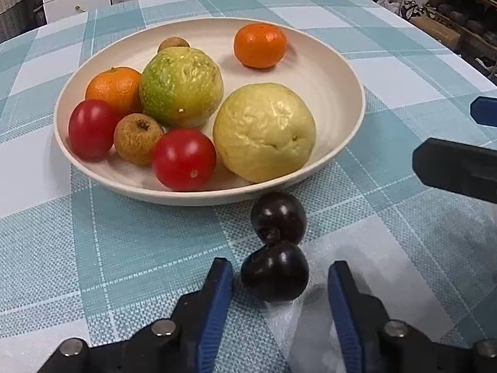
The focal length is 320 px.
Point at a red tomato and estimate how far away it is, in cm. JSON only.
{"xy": [184, 158], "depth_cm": 14.8}
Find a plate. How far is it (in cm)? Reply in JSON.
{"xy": [312, 68], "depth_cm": 24.4}
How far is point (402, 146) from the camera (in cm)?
21.2
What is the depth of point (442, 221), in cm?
17.0
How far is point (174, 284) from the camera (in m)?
0.139
